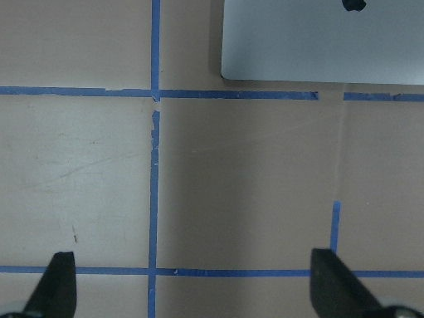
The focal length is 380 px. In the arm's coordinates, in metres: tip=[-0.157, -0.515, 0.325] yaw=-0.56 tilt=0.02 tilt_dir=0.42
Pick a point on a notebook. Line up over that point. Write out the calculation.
Notebook: pixel (324, 2)
Where the gripper would land: (168, 140)
Error right in the image ≈ 0.191 m
Error up in the image ≈ 0.167 m
Image right, in the arm's axes = (cos(yaw), sin(yaw)) = (cos(-0.56), sin(-0.56)) = (0.847, -0.531)
Image up, in the arm's axes = (-sin(yaw), cos(yaw)) = (0.531, 0.847)
Move = error right × image right + error up × image up = 0.191 × (0.847, -0.531) + 0.167 × (0.531, 0.847) = (0.250, 0.040) m
Goal = tip + move = (-0.157, -0.515) + (0.250, 0.040) = (0.093, -0.475) m
Distance to move = √(0.250² + 0.040²) = 0.253 m
Lined up before moving (within 0.02 m)? 0.253 ≥ 0.02, so no
